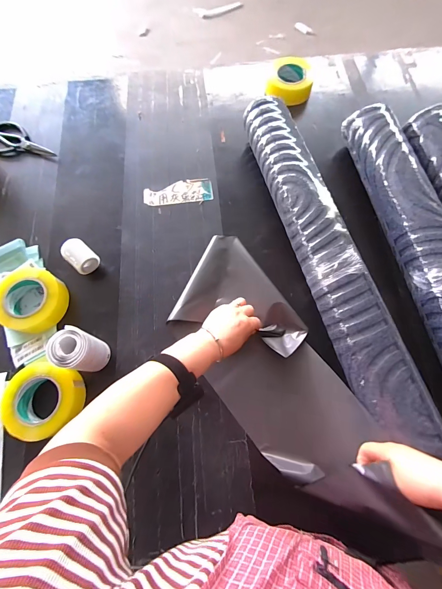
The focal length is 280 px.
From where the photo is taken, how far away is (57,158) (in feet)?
2.381

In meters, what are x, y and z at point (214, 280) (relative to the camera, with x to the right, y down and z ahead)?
(-0.015, -0.029, 0.608)

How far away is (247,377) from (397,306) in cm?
37.9

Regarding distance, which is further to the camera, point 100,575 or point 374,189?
point 374,189

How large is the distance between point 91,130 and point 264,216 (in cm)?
53.2

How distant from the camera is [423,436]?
16.56 inches

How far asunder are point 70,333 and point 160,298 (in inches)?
7.31

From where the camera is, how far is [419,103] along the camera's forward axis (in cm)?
80.3

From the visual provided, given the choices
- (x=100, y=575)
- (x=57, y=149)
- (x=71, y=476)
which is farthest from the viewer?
(x=57, y=149)

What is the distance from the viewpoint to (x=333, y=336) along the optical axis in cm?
51.9

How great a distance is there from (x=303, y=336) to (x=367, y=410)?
16.3 centimetres

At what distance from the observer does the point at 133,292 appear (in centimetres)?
60.5

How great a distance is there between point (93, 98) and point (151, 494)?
100.2cm

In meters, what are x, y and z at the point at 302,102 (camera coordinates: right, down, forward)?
(0.233, -0.551, 0.802)

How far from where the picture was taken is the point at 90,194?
2.243ft

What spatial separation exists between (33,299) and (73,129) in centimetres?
48.4

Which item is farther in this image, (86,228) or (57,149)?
(57,149)

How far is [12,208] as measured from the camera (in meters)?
0.690

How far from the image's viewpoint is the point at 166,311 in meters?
0.589

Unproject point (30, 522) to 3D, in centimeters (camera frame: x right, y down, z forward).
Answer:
(-14.4, 17.2, 21.2)

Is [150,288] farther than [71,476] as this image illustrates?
Yes

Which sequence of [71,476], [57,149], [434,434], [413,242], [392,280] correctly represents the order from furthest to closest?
1. [57,149]
2. [392,280]
3. [413,242]
4. [434,434]
5. [71,476]

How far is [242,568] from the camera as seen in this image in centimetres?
23.6
